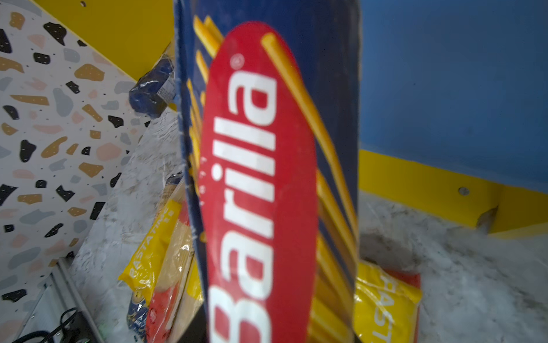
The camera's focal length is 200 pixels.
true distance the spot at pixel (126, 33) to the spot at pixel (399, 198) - 45.2 centimetres
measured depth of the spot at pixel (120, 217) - 50.4 centimetres
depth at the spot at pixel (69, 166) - 52.8 centimetres
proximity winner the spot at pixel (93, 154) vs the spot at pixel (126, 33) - the spot at pixel (126, 33)
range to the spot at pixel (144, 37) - 30.8 centimetres
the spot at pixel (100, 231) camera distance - 52.0 centimetres
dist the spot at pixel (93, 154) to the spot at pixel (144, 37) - 44.4 centimetres
